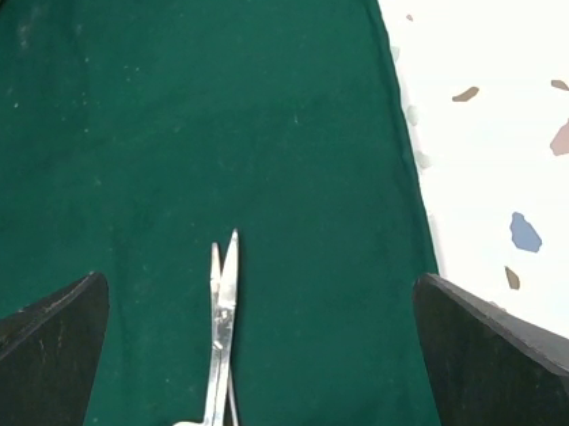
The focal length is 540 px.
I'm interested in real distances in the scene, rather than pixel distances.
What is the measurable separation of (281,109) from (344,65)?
42mm

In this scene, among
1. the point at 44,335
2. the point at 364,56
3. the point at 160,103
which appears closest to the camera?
the point at 44,335

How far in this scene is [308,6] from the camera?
1.013ft

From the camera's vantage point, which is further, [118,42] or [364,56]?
[118,42]

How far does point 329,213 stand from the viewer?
0.956 ft

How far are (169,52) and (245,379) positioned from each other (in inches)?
7.86

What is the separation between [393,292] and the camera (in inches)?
10.95

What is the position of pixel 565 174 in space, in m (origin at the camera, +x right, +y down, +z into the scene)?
(0.139, -0.019, 0.268)

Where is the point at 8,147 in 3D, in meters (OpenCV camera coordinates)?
(-0.183, -0.044, 0.347)

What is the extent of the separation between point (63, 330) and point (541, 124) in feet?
0.817

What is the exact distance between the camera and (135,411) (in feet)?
0.990

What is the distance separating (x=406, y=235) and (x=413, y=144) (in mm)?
49

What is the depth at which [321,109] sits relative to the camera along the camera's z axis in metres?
0.300

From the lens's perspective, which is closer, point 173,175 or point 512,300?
point 512,300

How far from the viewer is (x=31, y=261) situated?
332 mm

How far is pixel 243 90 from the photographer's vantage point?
0.312 m

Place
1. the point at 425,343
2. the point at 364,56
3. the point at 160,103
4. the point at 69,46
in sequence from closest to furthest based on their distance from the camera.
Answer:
1. the point at 425,343
2. the point at 364,56
3. the point at 160,103
4. the point at 69,46

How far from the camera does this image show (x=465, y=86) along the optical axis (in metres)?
0.285

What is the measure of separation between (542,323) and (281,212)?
14.3 centimetres

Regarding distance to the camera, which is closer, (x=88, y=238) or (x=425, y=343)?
(x=425, y=343)

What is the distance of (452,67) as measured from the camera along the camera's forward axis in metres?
0.288

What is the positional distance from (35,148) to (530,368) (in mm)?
332

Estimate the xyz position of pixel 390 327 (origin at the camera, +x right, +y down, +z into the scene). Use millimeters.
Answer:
(54, 59, 276)
